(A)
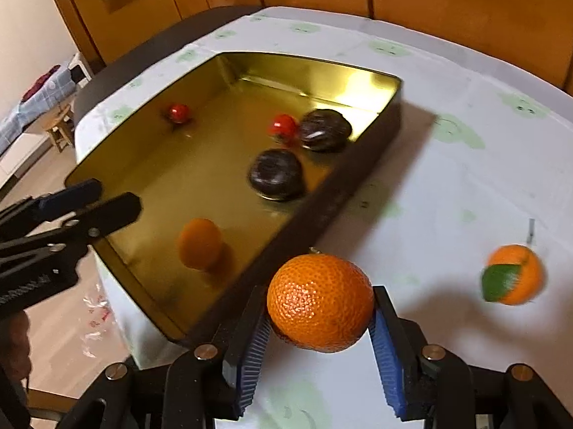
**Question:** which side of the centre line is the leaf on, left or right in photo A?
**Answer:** right

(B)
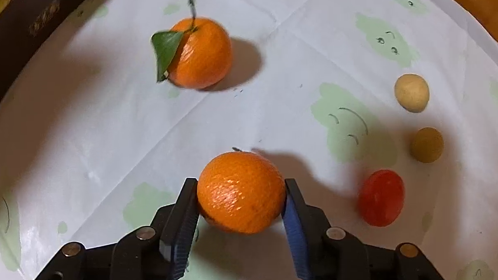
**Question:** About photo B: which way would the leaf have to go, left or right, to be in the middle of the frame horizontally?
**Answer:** right

